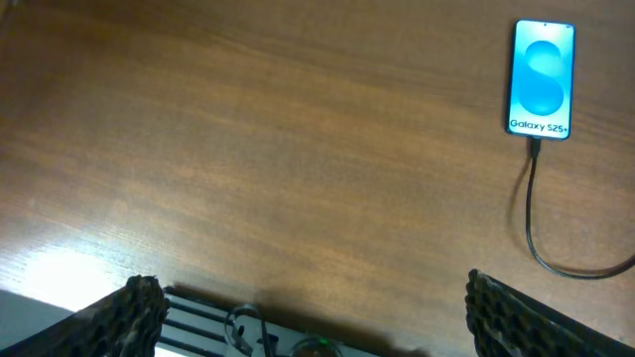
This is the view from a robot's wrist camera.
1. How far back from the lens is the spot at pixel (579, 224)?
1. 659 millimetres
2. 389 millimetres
2
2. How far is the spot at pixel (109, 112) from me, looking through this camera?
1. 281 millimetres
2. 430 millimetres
2
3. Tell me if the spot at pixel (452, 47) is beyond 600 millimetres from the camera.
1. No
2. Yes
1
